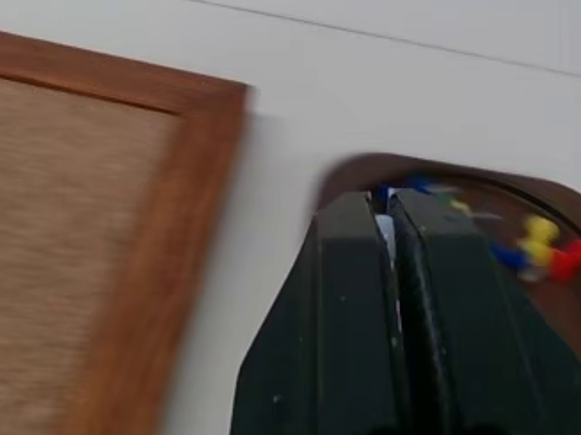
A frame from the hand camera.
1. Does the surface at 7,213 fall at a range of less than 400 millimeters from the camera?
Yes
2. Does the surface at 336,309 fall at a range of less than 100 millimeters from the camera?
Yes
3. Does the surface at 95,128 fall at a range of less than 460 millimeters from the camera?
Yes
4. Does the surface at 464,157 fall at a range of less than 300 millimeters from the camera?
Yes
